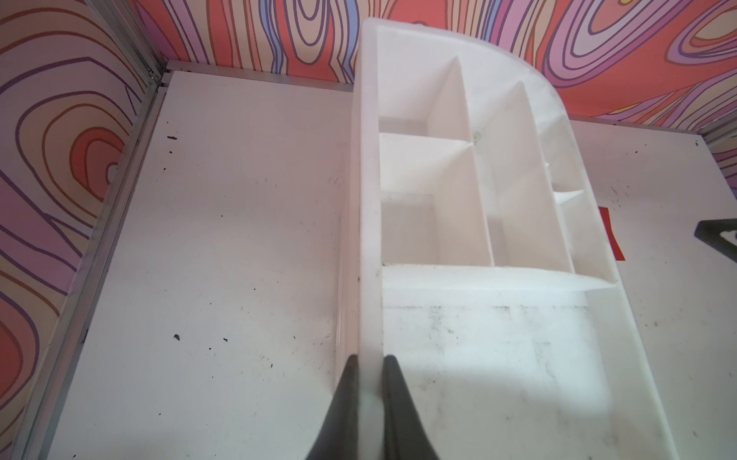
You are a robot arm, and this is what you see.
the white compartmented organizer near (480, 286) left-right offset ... 0.066 m right
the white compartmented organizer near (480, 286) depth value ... 0.156 m
